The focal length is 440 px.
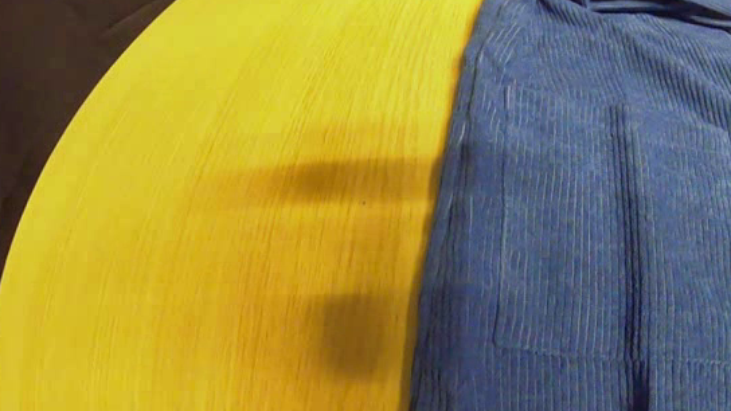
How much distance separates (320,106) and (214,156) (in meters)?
0.07

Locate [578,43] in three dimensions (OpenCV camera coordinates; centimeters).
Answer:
(11.4, -11.6, 21.7)

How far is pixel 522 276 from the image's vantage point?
0.504ft

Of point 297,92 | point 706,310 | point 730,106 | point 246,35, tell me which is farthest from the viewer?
point 246,35

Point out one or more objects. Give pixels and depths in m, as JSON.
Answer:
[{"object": "garment", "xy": [690, 241], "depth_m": 0.142}]

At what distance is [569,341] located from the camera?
13.6 centimetres

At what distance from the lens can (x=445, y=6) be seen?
0.895ft

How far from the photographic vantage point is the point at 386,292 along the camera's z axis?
16.7cm

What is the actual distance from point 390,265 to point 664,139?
148mm

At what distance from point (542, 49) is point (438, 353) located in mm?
194

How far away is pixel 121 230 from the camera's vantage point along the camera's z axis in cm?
23.3

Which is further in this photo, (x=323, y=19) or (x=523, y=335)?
(x=323, y=19)

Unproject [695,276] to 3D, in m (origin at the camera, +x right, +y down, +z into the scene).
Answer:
(0.131, 0.026, 0.133)

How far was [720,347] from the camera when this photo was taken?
11.4cm

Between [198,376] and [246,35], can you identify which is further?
[246,35]

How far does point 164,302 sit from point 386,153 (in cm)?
13.6

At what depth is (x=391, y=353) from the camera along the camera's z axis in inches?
6.05

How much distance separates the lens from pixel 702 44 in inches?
7.83
